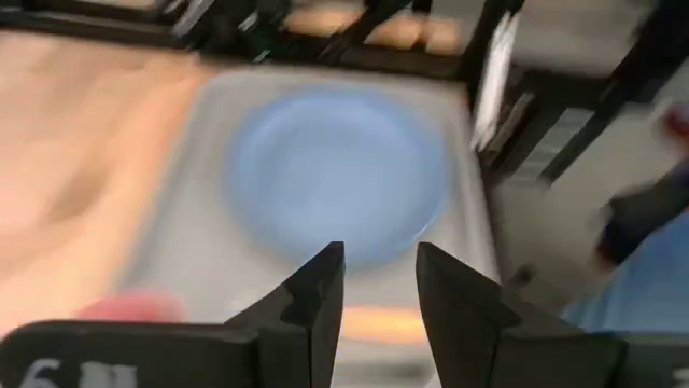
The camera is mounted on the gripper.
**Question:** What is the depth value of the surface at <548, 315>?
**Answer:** 6.2cm

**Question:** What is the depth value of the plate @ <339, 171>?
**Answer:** 42.3cm

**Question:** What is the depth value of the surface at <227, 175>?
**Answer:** 40.4cm

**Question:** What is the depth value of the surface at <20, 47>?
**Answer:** 49.9cm

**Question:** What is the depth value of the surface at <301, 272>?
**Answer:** 8.1cm

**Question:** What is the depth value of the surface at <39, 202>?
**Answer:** 36.3cm

